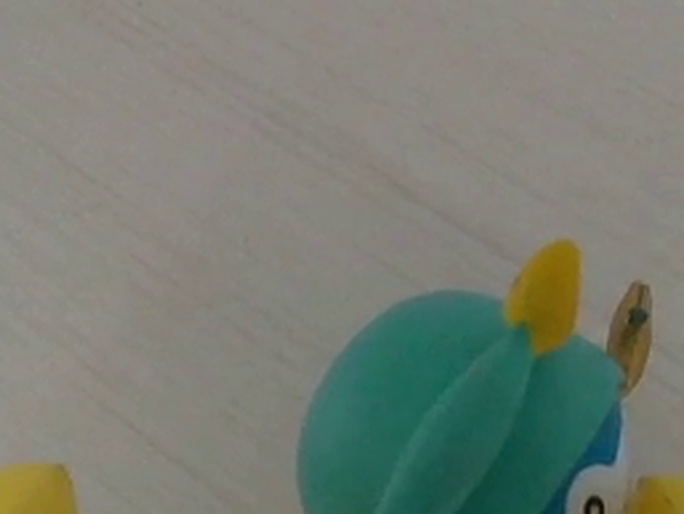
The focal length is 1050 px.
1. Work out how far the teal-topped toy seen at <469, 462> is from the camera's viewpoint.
It's about 0.08 m away.
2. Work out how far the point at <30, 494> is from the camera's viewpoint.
It's about 0.09 m away.
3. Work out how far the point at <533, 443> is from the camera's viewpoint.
It's about 0.08 m away.
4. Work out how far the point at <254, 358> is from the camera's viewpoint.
It's about 0.13 m away.
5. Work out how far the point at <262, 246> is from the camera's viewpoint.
It's about 0.13 m away.
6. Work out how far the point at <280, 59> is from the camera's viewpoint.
It's about 0.14 m away.
